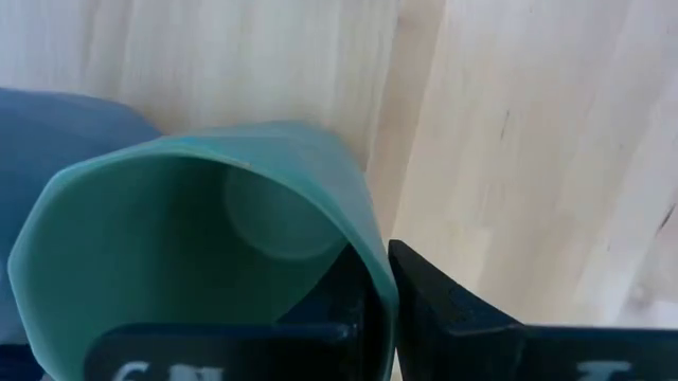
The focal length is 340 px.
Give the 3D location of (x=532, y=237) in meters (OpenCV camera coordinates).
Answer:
(0.179, 0.041, 0.321)

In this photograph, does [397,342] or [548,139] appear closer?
[397,342]

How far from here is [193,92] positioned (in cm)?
16.9

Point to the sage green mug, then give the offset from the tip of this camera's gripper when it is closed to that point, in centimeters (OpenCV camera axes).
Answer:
(201, 243), offset (-7.0, 0.2, 3.5)

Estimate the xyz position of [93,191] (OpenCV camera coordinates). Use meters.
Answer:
(-0.064, -0.001, 0.088)

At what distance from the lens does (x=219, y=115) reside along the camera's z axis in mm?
171

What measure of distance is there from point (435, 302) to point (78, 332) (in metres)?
0.097

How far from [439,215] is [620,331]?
295 millimetres

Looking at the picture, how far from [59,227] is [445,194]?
0.941 ft

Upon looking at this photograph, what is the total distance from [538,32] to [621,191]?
15.9 cm

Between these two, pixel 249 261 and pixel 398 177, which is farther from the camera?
pixel 398 177

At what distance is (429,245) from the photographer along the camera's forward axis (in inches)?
13.07

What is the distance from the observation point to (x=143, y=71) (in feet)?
0.552

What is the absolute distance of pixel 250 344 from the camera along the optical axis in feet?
0.116

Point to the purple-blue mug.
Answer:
(43, 138)

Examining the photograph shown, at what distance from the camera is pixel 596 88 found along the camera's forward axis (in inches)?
11.14

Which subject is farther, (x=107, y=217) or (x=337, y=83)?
(x=337, y=83)

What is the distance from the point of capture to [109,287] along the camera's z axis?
0.339 feet

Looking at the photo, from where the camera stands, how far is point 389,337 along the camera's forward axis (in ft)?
0.263
